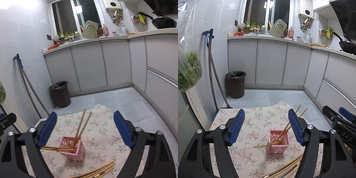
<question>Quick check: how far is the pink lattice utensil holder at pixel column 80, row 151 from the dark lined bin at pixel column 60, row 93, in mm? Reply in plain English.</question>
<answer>The dark lined bin at pixel column 60, row 93 lies at a distance from the pink lattice utensil holder at pixel column 80, row 151 of about 841 mm.</answer>
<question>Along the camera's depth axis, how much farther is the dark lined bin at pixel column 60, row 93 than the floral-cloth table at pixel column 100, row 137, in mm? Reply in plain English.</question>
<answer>How much farther the dark lined bin at pixel column 60, row 93 is than the floral-cloth table at pixel column 100, row 137 from the camera: 661 mm.</answer>
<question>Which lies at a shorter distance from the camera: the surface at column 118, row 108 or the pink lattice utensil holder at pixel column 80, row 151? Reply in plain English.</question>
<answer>Comparing how far the surface at column 118, row 108 and the pink lattice utensil holder at pixel column 80, row 151 are from the camera, the nearer is the pink lattice utensil holder at pixel column 80, row 151.</answer>
